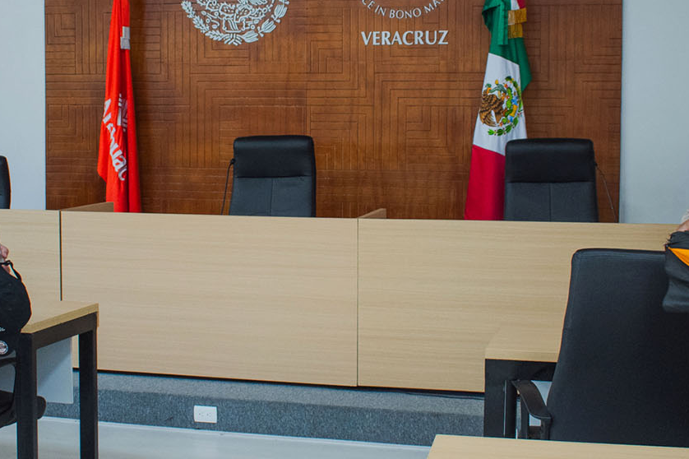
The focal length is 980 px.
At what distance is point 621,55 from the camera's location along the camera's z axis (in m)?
5.62

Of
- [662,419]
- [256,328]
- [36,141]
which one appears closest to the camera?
[662,419]

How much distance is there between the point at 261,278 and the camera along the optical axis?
14.5ft

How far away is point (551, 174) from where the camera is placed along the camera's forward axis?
16.3ft

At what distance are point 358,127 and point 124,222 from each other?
1888 millimetres

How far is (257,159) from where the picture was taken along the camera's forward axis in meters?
5.31

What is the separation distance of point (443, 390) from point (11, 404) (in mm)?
1908

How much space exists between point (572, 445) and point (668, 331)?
591 mm

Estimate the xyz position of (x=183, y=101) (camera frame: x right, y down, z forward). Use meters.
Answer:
(-1.02, -0.81, 6.14)

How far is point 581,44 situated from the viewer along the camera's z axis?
5639 mm

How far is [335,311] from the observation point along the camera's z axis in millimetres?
4373

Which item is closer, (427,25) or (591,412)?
(591,412)

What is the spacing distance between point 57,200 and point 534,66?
3140 mm

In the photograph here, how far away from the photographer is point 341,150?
235 inches

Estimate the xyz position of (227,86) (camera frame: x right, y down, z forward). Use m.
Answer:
(-0.74, -0.90, 6.07)

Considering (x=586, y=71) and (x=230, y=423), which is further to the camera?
(x=586, y=71)

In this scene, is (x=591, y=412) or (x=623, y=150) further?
(x=623, y=150)

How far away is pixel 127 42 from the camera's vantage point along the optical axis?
6009 mm

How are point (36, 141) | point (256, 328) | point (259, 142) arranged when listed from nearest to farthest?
point (256, 328) < point (259, 142) < point (36, 141)

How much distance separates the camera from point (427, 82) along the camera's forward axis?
5.83m

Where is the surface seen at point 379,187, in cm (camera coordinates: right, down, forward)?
(21, -26, 595)

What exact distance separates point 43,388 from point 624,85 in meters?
3.72

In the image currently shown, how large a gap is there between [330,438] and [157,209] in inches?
95.1
